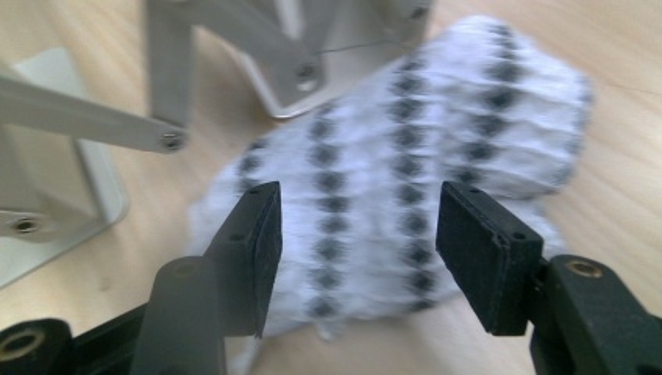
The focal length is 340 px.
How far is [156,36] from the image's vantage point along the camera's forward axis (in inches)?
3.99

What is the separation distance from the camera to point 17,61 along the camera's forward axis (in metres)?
0.210

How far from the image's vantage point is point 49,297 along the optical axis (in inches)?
5.93

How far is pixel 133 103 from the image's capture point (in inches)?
7.50

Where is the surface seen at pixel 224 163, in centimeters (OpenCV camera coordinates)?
(-5.4, -1.2, 17.1)

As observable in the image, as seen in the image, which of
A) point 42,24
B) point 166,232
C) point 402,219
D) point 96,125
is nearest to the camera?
point 96,125

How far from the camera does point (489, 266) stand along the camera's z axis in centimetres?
7.3

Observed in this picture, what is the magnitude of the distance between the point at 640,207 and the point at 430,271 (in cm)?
10.2

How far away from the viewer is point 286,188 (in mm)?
147

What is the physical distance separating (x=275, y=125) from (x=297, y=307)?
0.301 feet

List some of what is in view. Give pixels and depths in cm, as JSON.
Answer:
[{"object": "cloth", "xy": [436, 117], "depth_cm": 13.7}]

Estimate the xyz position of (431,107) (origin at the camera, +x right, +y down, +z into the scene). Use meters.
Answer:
(0.041, -0.032, 0.137)

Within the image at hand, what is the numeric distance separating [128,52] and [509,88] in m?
0.212

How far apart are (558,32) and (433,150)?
124mm

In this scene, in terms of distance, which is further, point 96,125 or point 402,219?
point 402,219

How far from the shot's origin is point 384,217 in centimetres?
13.9

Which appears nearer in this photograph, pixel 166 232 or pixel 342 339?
pixel 342 339

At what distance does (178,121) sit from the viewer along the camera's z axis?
131mm
